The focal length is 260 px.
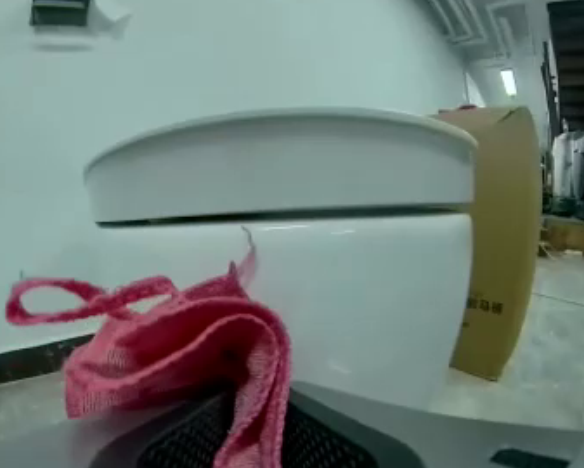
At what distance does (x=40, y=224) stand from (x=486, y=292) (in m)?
1.121

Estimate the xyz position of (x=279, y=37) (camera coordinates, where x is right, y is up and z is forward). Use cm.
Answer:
(-2.5, 82.9, 97.3)

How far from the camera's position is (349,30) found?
130.2 cm

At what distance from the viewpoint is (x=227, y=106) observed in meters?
0.841

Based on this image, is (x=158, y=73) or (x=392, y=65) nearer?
(x=158, y=73)

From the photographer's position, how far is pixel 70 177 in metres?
0.533

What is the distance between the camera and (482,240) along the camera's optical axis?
1.856 ft

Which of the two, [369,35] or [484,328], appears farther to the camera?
[369,35]

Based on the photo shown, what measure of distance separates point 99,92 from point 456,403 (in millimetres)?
1189

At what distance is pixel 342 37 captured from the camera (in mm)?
1260

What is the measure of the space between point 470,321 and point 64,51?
1282 millimetres

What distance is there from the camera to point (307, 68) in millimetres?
1090

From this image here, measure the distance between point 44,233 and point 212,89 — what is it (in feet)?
2.231

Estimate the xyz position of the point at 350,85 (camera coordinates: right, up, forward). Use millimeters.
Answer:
(329, 787, 1316)

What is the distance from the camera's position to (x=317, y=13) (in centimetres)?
112.7

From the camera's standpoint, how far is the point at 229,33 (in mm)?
817

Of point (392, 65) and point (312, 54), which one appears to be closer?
point (312, 54)
